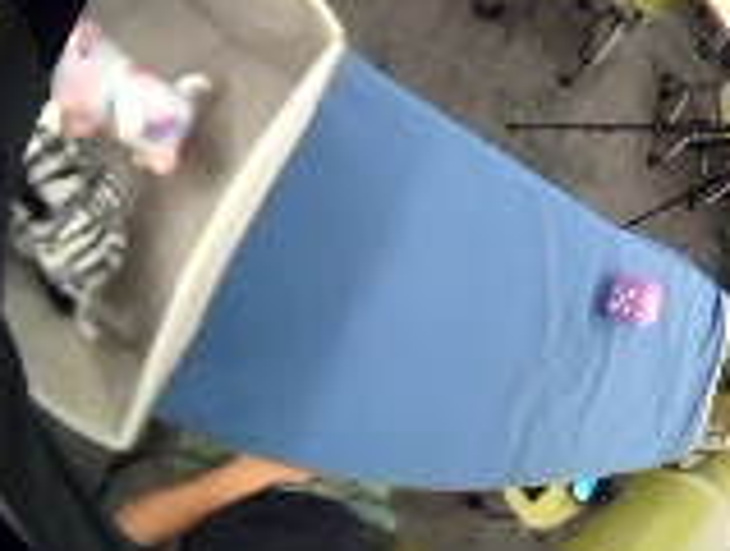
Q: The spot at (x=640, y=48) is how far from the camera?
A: 125.8 centimeters.
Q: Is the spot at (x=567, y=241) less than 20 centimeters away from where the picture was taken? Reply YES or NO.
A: NO.
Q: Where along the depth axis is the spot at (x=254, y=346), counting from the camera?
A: 35.7 centimeters.
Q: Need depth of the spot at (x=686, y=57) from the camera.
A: 138.1 centimeters.
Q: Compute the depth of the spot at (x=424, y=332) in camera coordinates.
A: 40.3 centimeters.
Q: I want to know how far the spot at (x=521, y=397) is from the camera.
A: 46.1 centimeters.
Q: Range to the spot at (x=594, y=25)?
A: 114.8 centimeters.
